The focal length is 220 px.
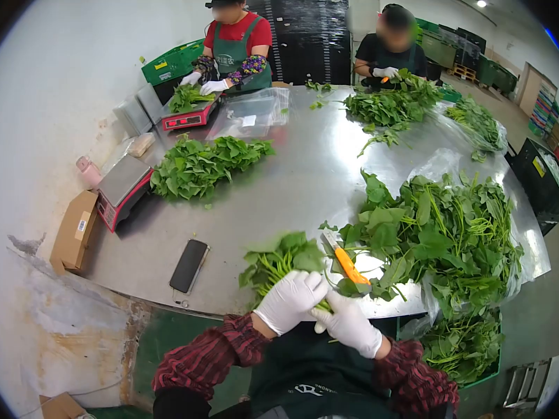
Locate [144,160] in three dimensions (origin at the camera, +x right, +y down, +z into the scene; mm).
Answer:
(-763, -288, 1022)

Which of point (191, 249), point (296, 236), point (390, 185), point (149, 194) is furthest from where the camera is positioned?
point (149, 194)

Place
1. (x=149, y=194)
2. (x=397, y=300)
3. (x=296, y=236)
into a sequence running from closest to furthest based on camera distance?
(x=296, y=236)
(x=397, y=300)
(x=149, y=194)

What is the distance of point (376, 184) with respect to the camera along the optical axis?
56.2 cm

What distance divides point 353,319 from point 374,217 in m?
0.305

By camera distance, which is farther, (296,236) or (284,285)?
(296,236)

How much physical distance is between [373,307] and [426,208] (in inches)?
11.34

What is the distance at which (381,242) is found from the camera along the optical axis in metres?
0.514

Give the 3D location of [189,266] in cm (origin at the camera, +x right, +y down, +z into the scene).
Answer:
(-26.2, 16.2, 56.6)

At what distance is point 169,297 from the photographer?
0.530 meters

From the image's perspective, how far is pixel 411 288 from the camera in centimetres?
46.5

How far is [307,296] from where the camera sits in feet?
0.971

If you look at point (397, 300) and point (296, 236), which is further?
point (397, 300)

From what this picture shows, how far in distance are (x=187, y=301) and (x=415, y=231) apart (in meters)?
0.656

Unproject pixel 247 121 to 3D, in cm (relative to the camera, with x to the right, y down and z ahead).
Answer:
(-15.3, -43.3, 98.4)

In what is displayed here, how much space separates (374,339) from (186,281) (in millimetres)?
499

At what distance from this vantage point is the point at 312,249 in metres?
0.439

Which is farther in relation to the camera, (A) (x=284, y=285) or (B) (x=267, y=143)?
(B) (x=267, y=143)

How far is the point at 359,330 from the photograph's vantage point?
0.872 feet

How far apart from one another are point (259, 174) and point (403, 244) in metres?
0.569

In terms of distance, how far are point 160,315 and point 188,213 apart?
1084 mm

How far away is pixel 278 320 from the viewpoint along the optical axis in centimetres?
29.1

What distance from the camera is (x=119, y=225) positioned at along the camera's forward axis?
0.741m
